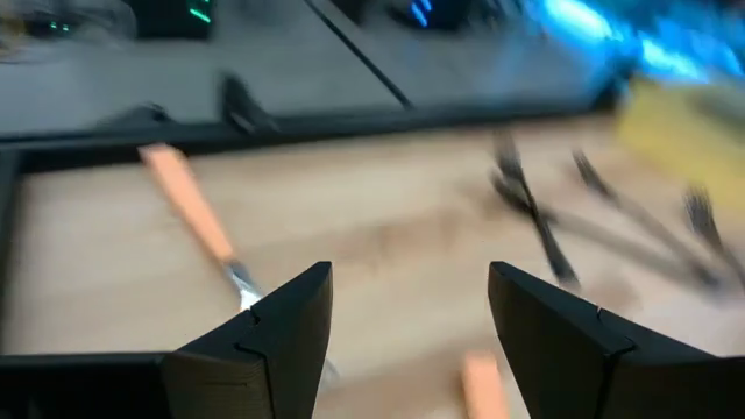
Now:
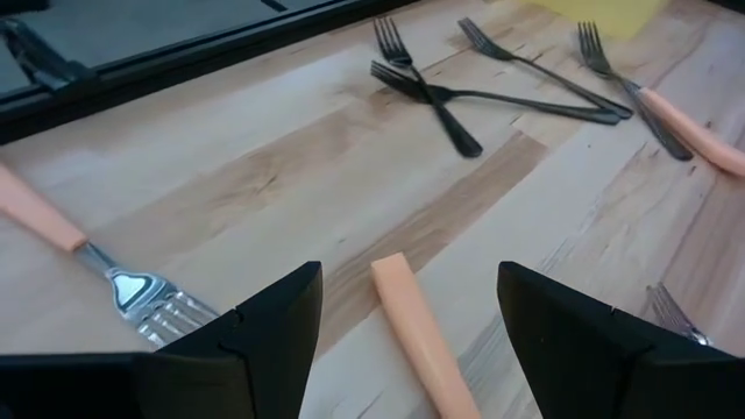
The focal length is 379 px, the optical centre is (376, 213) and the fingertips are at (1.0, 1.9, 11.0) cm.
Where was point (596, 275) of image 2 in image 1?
out of view
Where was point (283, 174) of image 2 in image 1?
[397, 251]
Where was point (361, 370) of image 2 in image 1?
out of view
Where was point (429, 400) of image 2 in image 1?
out of view
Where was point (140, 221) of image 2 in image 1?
[277, 253]
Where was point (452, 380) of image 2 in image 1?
out of view
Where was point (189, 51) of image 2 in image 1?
[343, 122]
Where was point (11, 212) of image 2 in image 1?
[186, 212]
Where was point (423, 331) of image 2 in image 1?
out of view
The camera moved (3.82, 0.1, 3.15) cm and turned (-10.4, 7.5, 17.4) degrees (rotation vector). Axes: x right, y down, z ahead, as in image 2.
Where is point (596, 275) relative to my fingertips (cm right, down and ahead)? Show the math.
Match in image 1: out of view, so can't triangulate
Estimated depth: about 21.2 cm
Right of the camera: about 12.5 cm
Down from the camera: about 3.5 cm
From the fingertips = (right, down, depth) - fingertips = (12.5, 3.5, 21.2) - (1.0, 1.9, 11.0) = (11.5, 1.6, 10.2) cm
Between the fingers? no
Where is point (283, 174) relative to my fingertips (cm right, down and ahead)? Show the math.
Match in image 1: (397, 251)
Lens distortion: small
Without the rotation = (397, 251) rotated by (10.4, -7.5, -17.4) degrees = (348, 182)
Parallax in x = 348 - 283 = 65 px
Pixels from centre = 348 - 376 = -28 px
Depth = (focal length * move right - pixels from centre * move ahead) / parallax = (379 * 3.82 - (-28) * 3.15) / 65 = (1447.78 - (-88.2)) / 65 = 1535.98 / 65 = 23.6 cm
Right of the camera = (x - centre x) * depth / focal length = (283 - 376) * 23.6 / 379 = -5.8 cm
Down from the camera = (y - centre y) * depth / focal length = (174 - 213) * 23.6 / 379 = -2.4 cm
From the fingertips = (right, down, depth) - fingertips = (-5.8, -2.4, 23.6) - (1.0, 1.9, 11.0) = (-6.8, -4.3, 12.6) cm
Between the fingers? no
